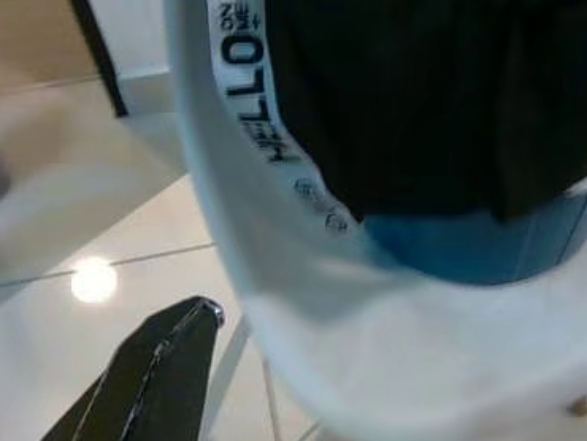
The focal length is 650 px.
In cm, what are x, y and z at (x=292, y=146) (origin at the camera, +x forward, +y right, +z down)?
(48.0, 0.0, -5.4)

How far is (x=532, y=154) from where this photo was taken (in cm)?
35.9

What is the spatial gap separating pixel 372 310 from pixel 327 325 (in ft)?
0.141

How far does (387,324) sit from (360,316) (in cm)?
2.4

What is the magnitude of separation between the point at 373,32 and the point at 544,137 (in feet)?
0.369

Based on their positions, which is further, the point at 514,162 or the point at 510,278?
the point at 510,278

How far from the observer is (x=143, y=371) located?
8.4cm

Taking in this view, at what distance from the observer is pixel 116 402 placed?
80mm

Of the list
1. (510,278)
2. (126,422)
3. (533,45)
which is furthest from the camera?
(510,278)

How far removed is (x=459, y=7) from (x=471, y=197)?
0.115 metres

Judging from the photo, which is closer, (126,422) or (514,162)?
(126,422)

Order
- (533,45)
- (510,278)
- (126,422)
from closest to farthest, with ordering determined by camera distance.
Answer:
1. (126,422)
2. (533,45)
3. (510,278)

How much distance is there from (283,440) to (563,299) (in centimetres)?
54.1

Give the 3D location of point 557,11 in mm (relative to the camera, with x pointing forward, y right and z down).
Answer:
(323, 137, -108)

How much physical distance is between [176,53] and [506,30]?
234 mm

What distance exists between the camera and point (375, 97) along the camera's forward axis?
369mm

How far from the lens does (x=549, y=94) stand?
0.340m

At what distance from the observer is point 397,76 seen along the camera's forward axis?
1.181ft

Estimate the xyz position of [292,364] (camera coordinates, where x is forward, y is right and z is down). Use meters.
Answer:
(0.510, 0.000, 0.113)

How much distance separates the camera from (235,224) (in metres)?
0.518

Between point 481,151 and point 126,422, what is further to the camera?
point 481,151

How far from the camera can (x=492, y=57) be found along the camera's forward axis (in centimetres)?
34.2

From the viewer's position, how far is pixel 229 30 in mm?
421
